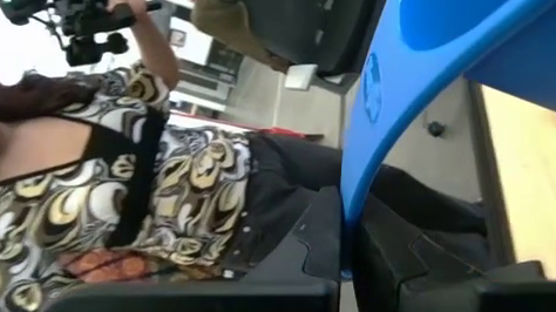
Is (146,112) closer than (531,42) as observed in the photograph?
No

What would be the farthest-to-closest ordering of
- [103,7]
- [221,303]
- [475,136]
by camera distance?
[103,7]
[475,136]
[221,303]

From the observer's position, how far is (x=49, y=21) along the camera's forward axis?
2.154ft

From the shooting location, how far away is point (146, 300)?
37mm

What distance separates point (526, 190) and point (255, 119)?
4.37 metres

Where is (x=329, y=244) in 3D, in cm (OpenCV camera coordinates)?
(1.0, 1.6, 7.1)

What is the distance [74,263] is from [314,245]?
32.56 inches

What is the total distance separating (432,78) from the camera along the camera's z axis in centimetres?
6.2

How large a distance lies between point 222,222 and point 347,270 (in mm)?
700

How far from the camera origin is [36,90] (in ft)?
2.42

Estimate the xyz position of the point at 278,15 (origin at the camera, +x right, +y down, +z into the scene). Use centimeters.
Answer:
(0.4, -58.5, 156.3)

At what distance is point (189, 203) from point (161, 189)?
2.39 inches

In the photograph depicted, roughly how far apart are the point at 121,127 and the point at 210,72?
209.63 inches

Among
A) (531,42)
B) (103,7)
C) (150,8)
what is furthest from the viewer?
(150,8)

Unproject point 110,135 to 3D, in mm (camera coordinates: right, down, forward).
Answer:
(-317, -40, 749)

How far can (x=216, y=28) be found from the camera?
60.71 inches

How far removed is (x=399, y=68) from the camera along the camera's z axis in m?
0.08

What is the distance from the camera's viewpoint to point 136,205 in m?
0.75

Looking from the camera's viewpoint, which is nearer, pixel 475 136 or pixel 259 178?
pixel 475 136

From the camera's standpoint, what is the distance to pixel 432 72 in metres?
0.06

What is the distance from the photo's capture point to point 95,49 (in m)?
0.67

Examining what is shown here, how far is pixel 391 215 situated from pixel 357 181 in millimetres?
11

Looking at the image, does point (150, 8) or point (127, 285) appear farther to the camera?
point (150, 8)
